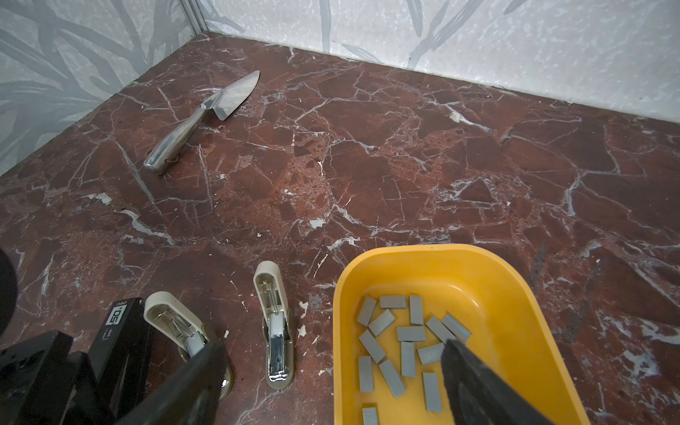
### If the shiny metal trowel at (186, 132) started tipping sideways toward the staples at (411, 334), which side of the shiny metal trowel at (186, 132), left or right as the camera sees it, would need a brace?
right

### Sharing only one half of the picture, right or left, which half would mostly show the yellow tray at (515, 305)?
right

### Seen from the camera, does reaching the shiny metal trowel at (186, 132) from its left put the hand between the staples at (411, 334) and the shiny metal trowel at (186, 132)?
no

